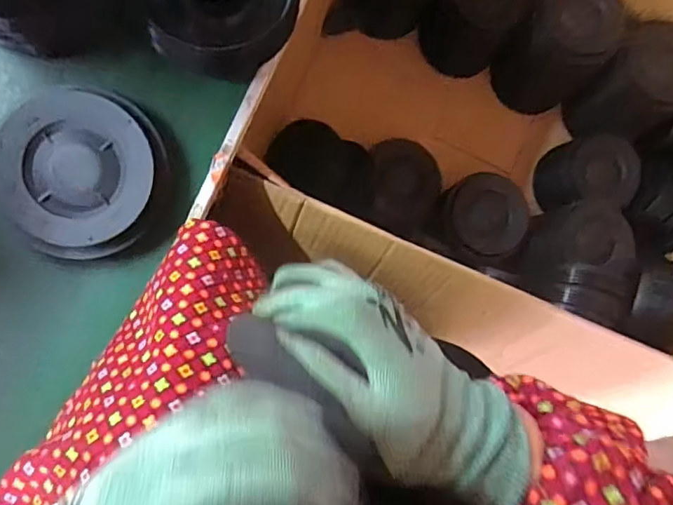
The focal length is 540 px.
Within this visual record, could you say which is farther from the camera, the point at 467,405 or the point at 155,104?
the point at 155,104

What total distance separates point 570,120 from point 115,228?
0.704 metres

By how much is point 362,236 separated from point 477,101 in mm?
506

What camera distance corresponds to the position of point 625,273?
2.183 feet

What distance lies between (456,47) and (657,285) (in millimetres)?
443

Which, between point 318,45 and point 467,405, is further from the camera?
point 318,45

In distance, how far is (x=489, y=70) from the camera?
0.872 meters

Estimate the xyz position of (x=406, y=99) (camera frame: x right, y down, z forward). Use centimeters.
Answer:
(11.1, -23.7, 87.6)

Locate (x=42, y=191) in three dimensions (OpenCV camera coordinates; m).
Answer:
(-0.209, -0.042, 0.391)

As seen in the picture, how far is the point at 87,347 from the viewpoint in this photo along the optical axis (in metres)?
0.399

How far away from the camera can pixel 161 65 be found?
0.427 metres

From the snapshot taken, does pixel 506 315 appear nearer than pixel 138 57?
No

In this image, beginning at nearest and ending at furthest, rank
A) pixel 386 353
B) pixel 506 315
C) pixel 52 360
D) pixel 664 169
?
pixel 386 353 < pixel 52 360 < pixel 506 315 < pixel 664 169

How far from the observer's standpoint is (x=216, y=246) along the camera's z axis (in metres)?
0.375

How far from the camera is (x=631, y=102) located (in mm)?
763

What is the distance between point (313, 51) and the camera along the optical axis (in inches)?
32.53

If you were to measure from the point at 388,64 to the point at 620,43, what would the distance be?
0.320 meters

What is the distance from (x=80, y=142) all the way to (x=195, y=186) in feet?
0.276

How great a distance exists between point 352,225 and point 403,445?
0.285m

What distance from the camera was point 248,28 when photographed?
43.0 centimetres

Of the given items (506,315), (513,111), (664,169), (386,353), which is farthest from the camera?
(513,111)

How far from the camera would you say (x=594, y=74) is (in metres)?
0.758

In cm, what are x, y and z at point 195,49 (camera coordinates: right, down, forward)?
(-10.8, -15.3, 43.0)
